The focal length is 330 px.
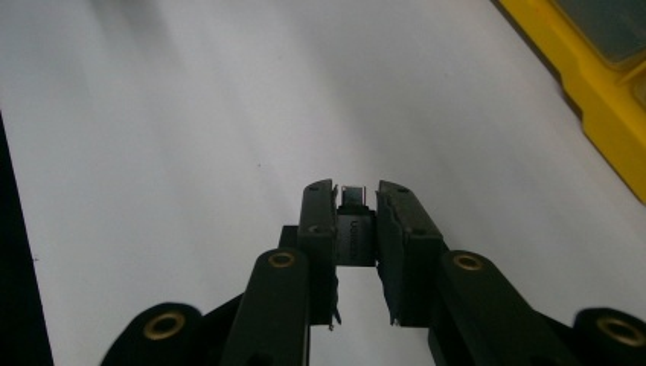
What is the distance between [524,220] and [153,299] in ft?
0.654

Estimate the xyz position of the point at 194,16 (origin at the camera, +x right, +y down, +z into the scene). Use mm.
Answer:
(-88, -115, 226)

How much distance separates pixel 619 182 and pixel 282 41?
0.213 meters

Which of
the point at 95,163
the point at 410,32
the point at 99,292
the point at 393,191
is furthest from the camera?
the point at 410,32

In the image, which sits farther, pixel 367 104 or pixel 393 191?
pixel 367 104

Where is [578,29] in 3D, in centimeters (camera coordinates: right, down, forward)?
(14.0, -8.4, 18.0)

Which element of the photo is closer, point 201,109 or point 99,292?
point 99,292

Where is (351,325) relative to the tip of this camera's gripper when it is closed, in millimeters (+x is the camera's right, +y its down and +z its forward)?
(5, 64, 50)

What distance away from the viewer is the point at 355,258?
94mm

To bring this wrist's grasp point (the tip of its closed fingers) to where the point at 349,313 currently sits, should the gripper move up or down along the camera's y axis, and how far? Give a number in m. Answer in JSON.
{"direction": "down", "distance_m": 0.058}

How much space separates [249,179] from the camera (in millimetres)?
188

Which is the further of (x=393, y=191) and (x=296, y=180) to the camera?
(x=296, y=180)

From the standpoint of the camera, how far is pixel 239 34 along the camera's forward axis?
0.220m

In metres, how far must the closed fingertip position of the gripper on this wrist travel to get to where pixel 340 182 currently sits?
0.074

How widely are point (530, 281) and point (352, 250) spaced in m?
0.124

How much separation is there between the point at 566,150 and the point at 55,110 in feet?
1.011

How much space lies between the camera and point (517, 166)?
0.185 metres

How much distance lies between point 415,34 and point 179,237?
0.190 m

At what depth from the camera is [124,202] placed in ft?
0.613

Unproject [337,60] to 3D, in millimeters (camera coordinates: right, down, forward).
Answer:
(10, -78, 211)

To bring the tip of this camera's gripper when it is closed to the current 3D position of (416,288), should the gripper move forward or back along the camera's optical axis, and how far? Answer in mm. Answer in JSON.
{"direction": "back", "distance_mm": 38}

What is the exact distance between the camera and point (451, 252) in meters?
0.072

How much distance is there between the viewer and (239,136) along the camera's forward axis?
19.7cm

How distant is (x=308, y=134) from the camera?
0.196 meters

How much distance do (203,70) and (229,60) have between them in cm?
1.8

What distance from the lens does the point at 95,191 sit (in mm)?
189

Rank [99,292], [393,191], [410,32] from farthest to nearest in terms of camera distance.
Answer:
[410,32]
[99,292]
[393,191]
